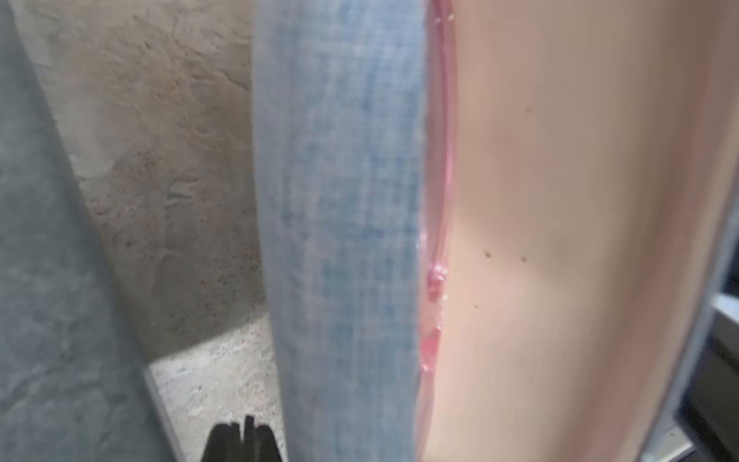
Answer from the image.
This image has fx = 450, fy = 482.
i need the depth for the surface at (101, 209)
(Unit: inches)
Roughly 3.0 in.

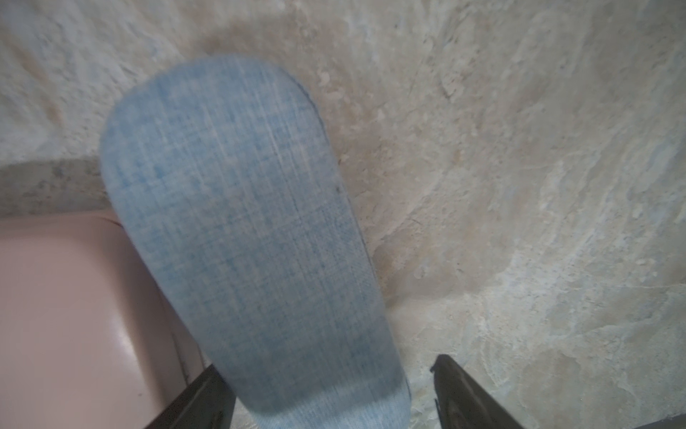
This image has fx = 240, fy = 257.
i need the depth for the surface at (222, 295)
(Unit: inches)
Roughly 2.7 in.

